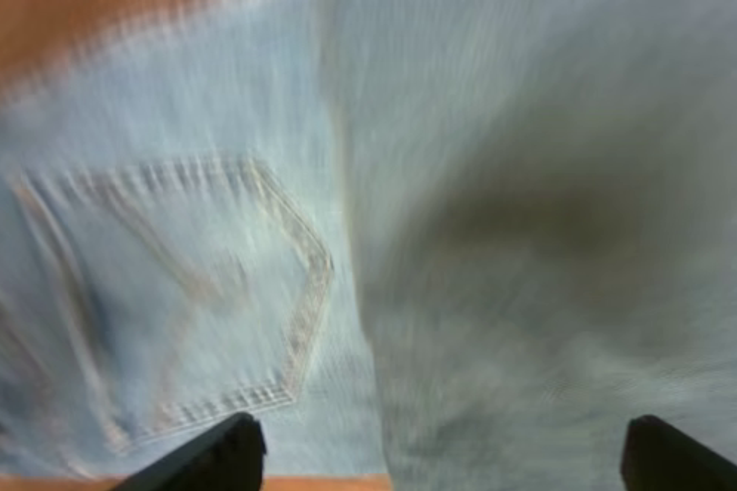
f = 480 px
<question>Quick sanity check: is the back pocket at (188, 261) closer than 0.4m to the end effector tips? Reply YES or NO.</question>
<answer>YES</answer>
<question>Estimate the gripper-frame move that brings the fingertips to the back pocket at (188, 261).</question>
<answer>left: 0.128m; down: 0.027m; forward: 0.146m</answer>
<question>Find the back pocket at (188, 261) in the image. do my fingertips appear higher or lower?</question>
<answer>lower</answer>
